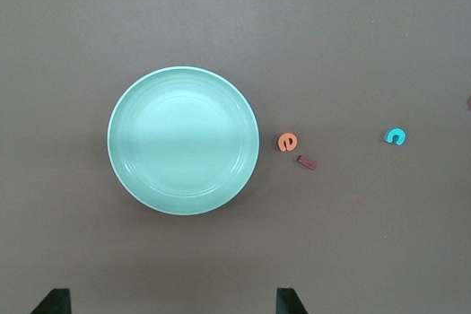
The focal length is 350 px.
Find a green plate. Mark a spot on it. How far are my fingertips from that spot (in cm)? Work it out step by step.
Where the fingertips would meet: pixel (174, 295), depth ≈ 16.4 cm
Green plate: pixel (185, 137), depth ≈ 47.3 cm
Forward = object depth - fingertip depth = 47.3 - 16.4 = 30.9 cm
Right of the fingertips ≈ -0.5 cm
Down from the fingertips ≈ -9.8 cm
Distance = √(forward² + right² + down²) = √(30.9² + (-0.5)² + (-9.8)²) = 32.4 cm
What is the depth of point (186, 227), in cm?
51.0
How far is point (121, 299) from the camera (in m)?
0.541
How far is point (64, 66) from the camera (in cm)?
45.0
